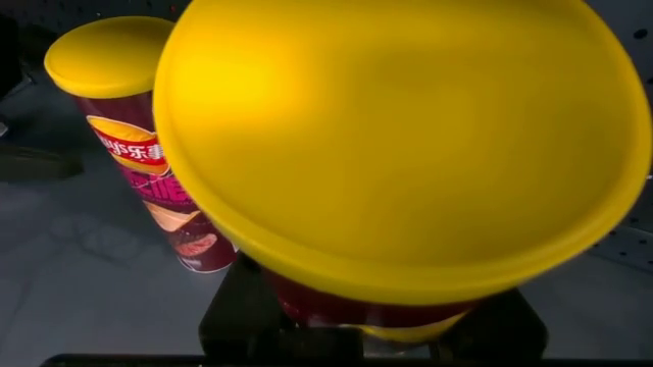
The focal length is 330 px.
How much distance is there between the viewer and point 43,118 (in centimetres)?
43.0

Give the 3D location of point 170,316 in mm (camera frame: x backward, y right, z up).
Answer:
(-281, -129, -112)

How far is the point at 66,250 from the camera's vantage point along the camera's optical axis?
1.041ft

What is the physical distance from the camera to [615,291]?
316mm

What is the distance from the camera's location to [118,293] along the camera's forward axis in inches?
11.51

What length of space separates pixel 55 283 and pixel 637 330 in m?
0.511

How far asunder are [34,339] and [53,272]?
5.9 centimetres

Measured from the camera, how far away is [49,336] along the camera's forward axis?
267mm

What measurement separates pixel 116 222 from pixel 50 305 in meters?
0.087

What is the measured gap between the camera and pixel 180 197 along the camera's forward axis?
212 mm

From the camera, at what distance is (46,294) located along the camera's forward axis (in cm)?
29.0

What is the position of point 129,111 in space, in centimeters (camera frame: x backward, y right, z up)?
(-15.7, -9.2, 3.4)

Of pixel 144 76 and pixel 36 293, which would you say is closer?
pixel 144 76

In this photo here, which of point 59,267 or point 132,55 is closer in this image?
point 132,55

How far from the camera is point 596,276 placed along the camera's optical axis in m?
0.324

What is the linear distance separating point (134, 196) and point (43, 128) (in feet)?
0.584

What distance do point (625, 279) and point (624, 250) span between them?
1.23 inches

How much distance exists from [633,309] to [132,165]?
0.425m

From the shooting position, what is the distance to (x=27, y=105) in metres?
0.445

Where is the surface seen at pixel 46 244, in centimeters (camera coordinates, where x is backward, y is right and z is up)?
(-32.0, -26.7, -5.8)
